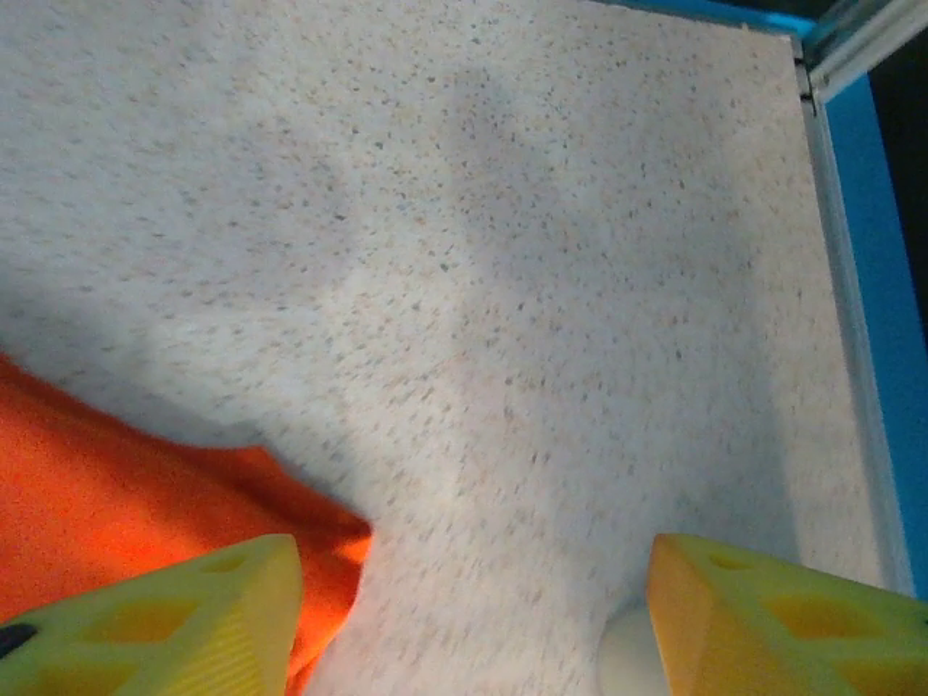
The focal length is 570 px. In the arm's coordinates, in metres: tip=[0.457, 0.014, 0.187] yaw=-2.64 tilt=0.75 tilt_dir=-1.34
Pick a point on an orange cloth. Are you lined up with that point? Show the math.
Orange cloth: pixel (116, 486)
Spot straight below the gripper: (381, 527)
Gap right in the picture ≈ -0.097 m
Gap up in the picture ≈ 0.017 m
Picture right, in the arm's axes = (cos(yaw), sin(yaw)) = (cos(-2.64), sin(-2.64)) = (-0.877, -0.481)
Picture up, in the arm's axes = (-sin(yaw), cos(yaw)) = (0.481, -0.877)
Move = gap right * picture right + gap up * picture up = -0.097 * (-0.877, -0.481) + 0.017 * (0.481, -0.877) = (0.093, 0.032) m
New position = tip + move = (0.457, 0.014) + (0.093, 0.032) = (0.550, 0.046) m
Distance to move = sqrt(0.093^2 + 0.032^2) = 0.098 m
Lined up (within 0.02 m)? 0.098 >= 0.02, so no
